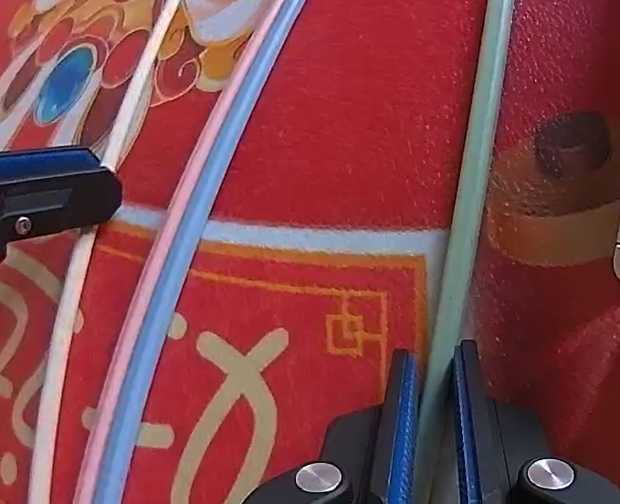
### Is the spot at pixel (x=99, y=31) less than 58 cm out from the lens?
Yes

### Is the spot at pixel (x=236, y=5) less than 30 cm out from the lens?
Yes

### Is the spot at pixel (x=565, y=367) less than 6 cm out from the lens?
No

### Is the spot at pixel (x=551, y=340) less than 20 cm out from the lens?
Yes

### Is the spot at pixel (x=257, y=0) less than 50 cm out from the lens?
Yes

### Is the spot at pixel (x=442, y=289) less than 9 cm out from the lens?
No

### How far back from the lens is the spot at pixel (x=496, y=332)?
12.5 cm

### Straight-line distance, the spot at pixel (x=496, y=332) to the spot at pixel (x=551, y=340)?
1.3 cm

